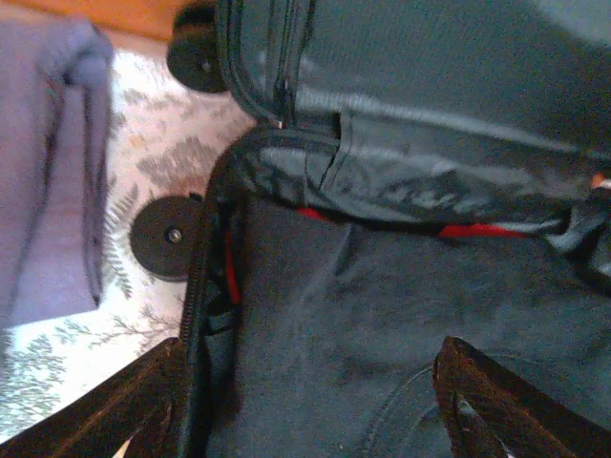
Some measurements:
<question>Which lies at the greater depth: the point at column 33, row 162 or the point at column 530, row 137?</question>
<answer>the point at column 530, row 137</answer>
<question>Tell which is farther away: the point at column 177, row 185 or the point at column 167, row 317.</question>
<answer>the point at column 177, row 185</answer>
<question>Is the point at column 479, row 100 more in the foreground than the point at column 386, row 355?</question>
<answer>no</answer>
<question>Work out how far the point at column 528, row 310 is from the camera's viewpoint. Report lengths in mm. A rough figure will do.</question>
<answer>258 mm</answer>
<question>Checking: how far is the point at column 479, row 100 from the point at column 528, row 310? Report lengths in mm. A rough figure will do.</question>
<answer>159 mm</answer>
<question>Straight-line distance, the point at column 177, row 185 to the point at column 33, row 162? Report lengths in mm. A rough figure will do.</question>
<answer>98 mm</answer>
